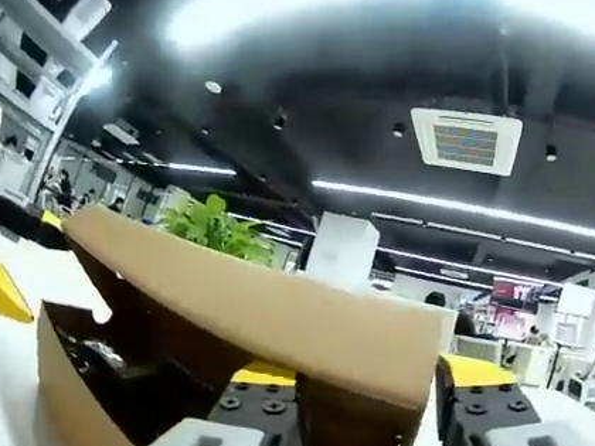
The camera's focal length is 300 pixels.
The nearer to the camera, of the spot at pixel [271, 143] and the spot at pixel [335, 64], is the spot at pixel [335, 64].
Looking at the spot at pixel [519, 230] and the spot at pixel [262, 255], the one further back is the spot at pixel [519, 230].
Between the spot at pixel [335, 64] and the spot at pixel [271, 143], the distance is 1.87 metres.
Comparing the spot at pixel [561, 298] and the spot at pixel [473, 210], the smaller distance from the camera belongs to the spot at pixel [561, 298].
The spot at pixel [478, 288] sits 4.62 metres from the camera.
